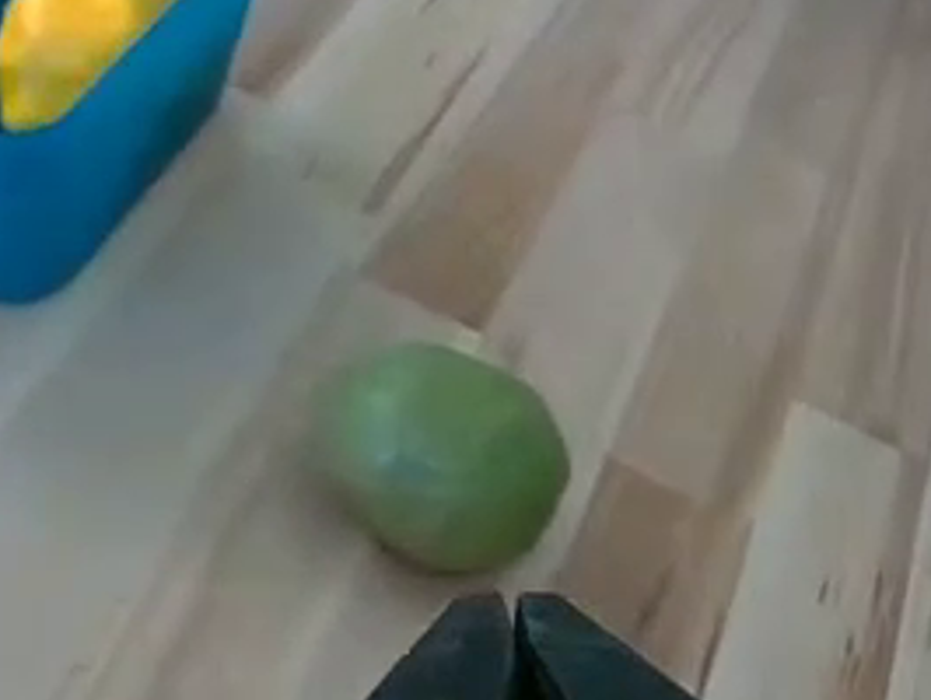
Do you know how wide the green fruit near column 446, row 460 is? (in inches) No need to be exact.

Around 2 in, I'd say.

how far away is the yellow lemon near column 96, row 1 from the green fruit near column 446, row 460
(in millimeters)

Roughly 148 mm in a straight line.

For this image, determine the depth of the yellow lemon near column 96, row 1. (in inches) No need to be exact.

Depth: 11 in.

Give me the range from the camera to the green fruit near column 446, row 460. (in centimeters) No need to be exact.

24 cm.

